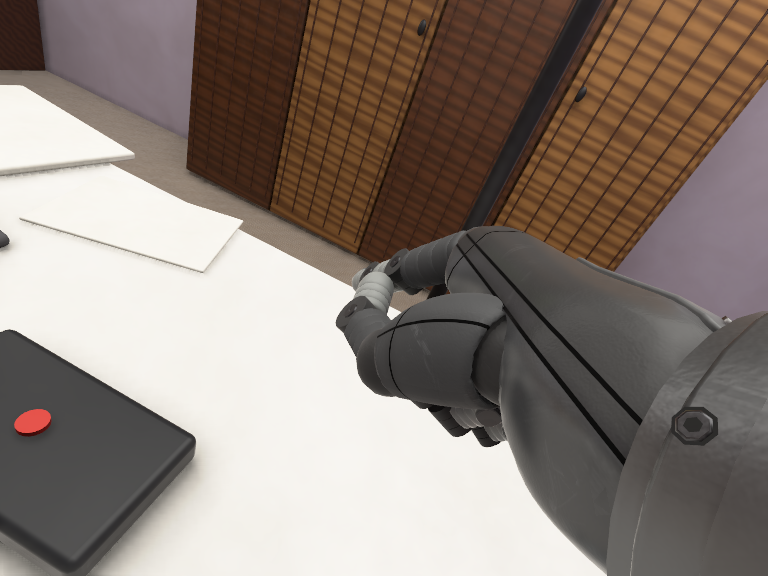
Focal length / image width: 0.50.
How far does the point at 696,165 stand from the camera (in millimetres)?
1567

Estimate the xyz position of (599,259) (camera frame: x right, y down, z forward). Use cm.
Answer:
(98.6, -13.0, 181.7)

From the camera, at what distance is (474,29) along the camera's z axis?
1583mm

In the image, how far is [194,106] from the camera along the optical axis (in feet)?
7.074

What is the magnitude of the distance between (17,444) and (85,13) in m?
3.397

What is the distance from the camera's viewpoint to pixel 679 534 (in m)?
0.036

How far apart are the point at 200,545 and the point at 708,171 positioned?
2406 mm

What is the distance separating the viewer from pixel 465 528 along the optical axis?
40.8 cm

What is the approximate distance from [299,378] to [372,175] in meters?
1.653

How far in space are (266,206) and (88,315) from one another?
1926 mm

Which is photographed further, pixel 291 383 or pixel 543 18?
pixel 543 18

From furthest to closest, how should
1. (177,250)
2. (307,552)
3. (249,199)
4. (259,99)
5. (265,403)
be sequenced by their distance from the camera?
(249,199), (259,99), (177,250), (265,403), (307,552)

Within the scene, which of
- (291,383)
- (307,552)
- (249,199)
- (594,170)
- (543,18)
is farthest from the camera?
(249,199)

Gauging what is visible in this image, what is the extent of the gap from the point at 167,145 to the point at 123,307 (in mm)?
2539

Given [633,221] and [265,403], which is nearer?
[265,403]

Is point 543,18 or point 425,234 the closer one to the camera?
point 543,18

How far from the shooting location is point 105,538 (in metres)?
0.282

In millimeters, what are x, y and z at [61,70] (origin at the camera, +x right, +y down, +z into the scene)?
(-2308, -1557, 2843)

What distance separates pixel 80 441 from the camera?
321mm

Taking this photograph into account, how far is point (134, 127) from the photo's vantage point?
262.6 centimetres

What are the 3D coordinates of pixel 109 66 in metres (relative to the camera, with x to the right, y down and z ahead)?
(-1.864, -1.504, 2.697)

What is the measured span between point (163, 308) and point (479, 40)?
1636 mm

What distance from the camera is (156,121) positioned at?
276.9 cm
